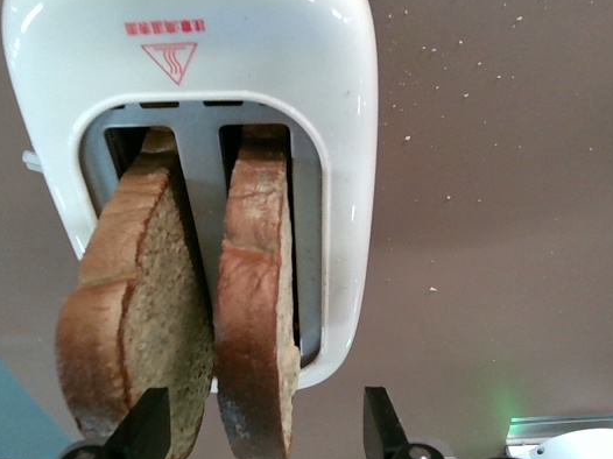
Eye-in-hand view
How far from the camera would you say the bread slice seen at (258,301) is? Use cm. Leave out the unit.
12.7

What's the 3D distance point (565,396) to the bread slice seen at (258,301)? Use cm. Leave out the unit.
53.7

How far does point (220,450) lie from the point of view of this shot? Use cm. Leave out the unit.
60.6

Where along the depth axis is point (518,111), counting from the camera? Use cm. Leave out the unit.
32.1

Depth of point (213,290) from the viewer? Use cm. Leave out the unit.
20.5

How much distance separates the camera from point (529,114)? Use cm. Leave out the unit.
32.2

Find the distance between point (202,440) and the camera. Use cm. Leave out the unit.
59.1

